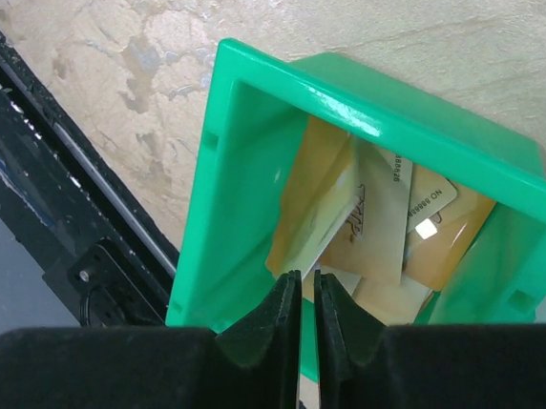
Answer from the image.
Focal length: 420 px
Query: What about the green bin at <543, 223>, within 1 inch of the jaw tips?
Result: No
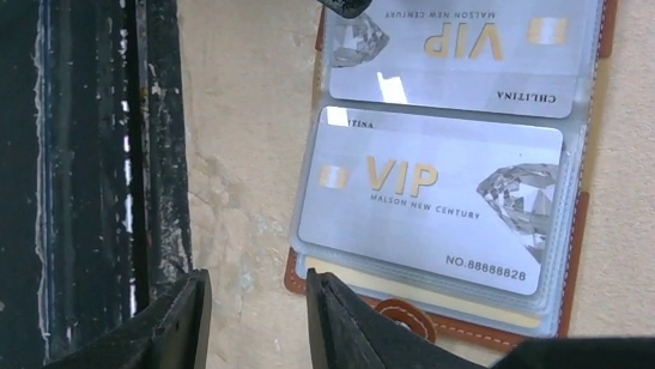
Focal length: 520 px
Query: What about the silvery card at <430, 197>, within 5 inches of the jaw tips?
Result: Yes
